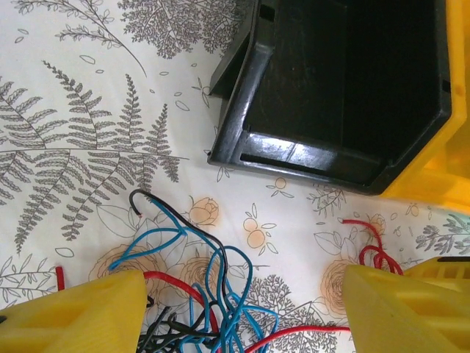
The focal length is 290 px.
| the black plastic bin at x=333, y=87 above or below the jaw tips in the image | above |
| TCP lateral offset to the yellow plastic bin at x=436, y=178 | 13.2 cm to the right |
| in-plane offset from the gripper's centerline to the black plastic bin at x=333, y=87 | 7.4 cm to the right, 3.6 cm up |
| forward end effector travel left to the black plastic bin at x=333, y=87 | 16.6 cm |
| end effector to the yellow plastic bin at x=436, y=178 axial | 10.2 cm |
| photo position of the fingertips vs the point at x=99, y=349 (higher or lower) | higher |
